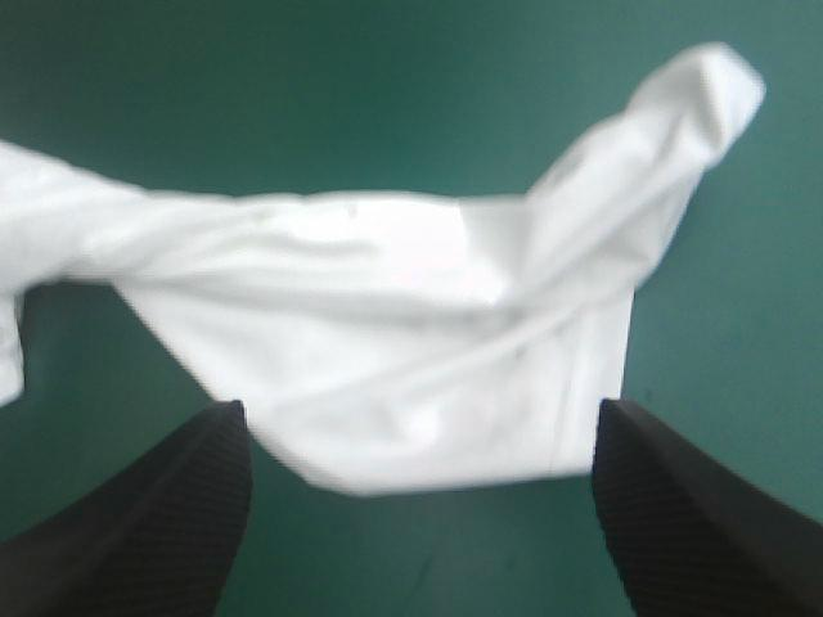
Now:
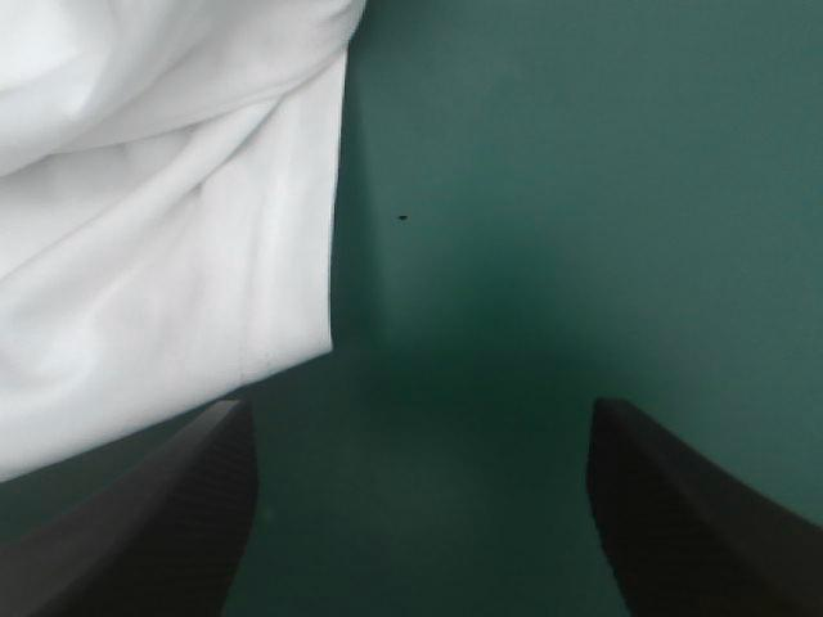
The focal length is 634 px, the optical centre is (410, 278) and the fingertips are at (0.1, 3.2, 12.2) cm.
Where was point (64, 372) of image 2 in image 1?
[417, 438]
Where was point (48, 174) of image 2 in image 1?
[422, 321]
